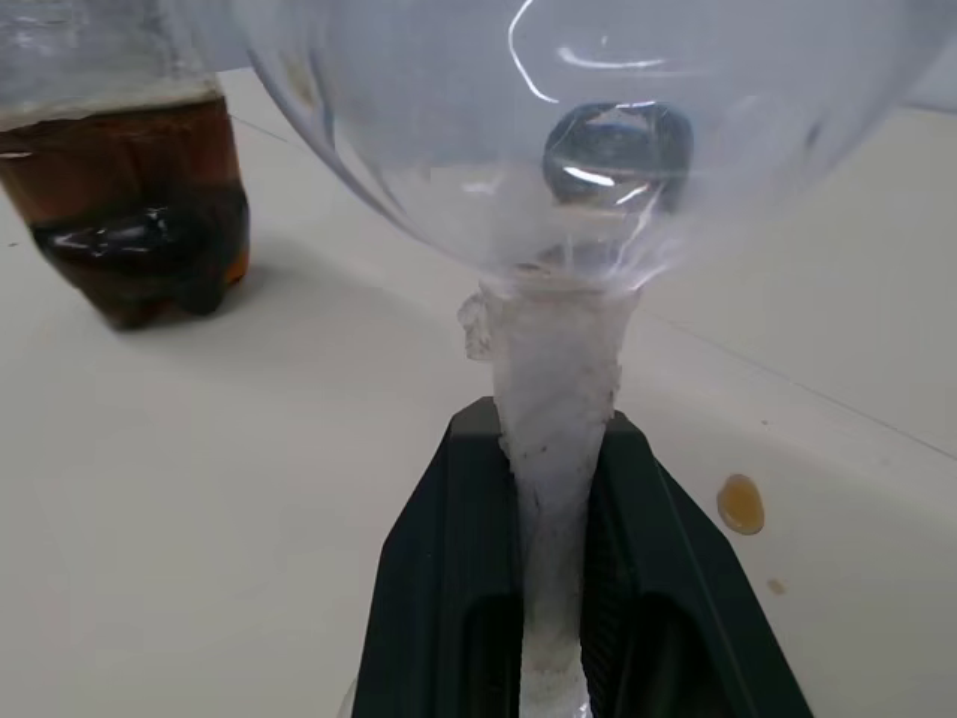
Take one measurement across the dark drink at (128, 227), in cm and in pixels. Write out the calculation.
Real size ≈ 7.3 cm
Edge pixels: (111, 111), (143, 322)
Size in the image = √((143 - 111)² + (322 - 111)²) = 213 px
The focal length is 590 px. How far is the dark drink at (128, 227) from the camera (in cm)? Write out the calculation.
Depth = focal length × real size / size in the image = 590 × 7.3 / 213 = 20.2 cm
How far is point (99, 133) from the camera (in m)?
0.176
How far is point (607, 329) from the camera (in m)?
0.064
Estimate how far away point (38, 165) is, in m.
0.174
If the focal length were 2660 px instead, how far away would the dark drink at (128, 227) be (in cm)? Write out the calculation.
Depth = focal length × real size / size in the image = 2660 × 7.3 / 213 = 91.2 cm
